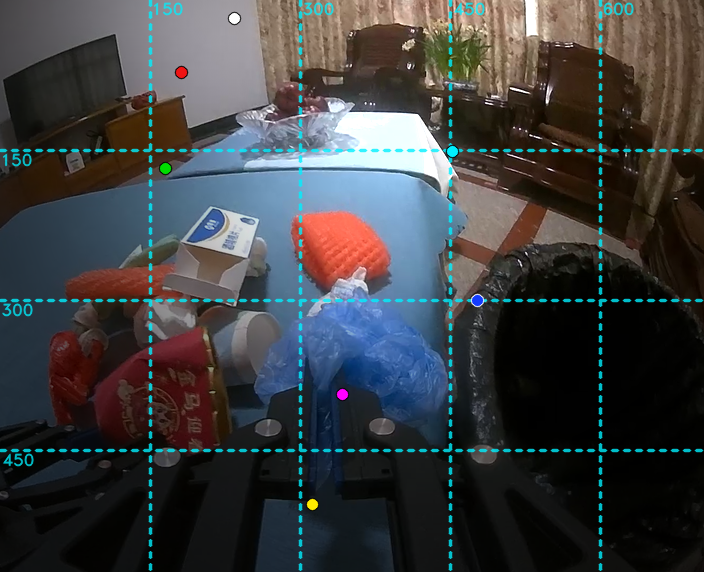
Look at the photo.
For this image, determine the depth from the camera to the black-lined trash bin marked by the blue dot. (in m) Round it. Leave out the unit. 0.2
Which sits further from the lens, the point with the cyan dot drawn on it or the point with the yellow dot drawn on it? point with the cyan dot drawn on it
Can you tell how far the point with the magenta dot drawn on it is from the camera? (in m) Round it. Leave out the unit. 0.1
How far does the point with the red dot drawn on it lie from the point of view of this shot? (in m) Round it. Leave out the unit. 2.5
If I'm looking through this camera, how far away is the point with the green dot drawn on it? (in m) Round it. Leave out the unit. 2.4
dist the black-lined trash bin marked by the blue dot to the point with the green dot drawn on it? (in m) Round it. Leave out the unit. 3.0
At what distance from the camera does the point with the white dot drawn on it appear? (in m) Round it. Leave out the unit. 2.7
